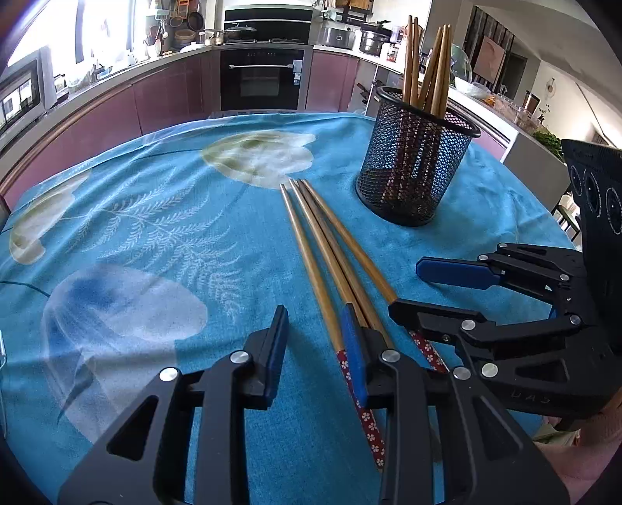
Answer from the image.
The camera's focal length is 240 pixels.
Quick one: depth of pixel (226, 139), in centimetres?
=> Approximately 24.9 centimetres
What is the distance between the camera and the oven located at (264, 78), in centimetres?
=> Approximately 174.1 centimetres
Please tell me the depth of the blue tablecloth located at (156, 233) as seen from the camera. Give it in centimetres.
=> Approximately 15.4 centimetres
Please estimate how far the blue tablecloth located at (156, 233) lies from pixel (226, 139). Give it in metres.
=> Approximately 0.153 metres
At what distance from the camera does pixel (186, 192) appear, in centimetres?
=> Approximately 18.2 centimetres
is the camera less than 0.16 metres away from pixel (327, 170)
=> No
